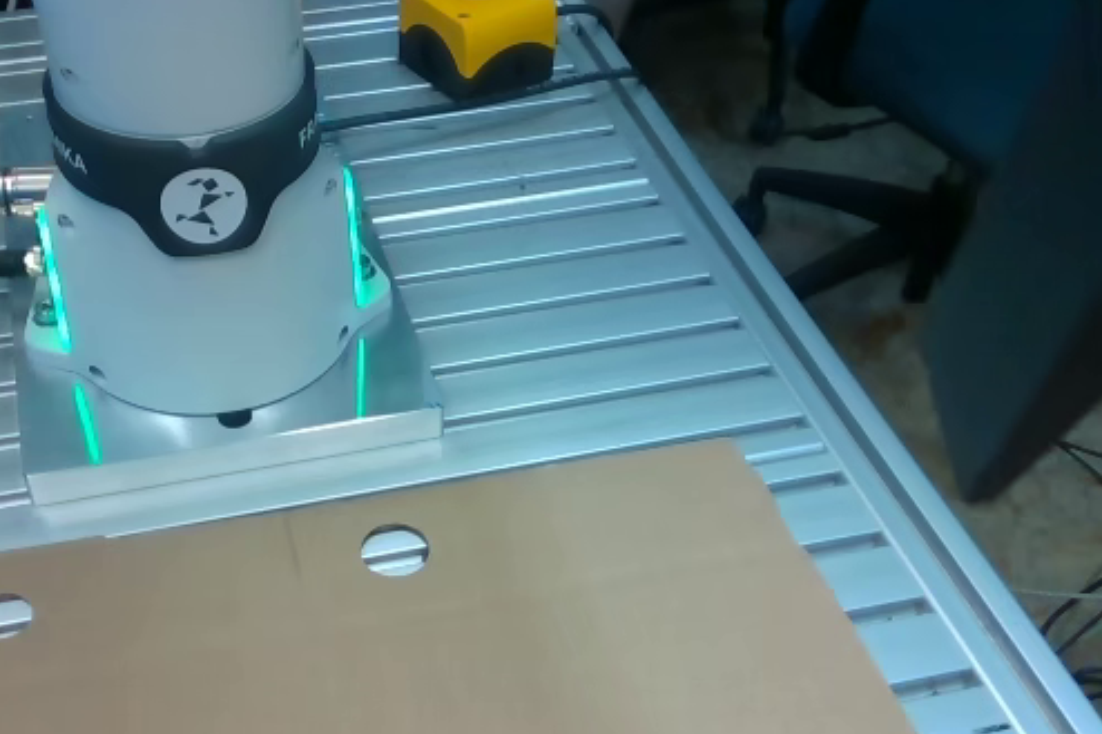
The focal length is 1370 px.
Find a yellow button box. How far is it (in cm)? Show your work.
Location: (478, 25)
Edges: (400, 23), (556, 23)
Apparent span = 556 - 400 = 156 px
Physical span ≈ 10.5 cm
Distance from the camera = focal length * physical span / apparent span = 1370 * 10.5 / 156 = 92.2 cm
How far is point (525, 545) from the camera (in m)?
0.630
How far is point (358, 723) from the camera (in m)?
0.559
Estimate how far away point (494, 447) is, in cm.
68.0
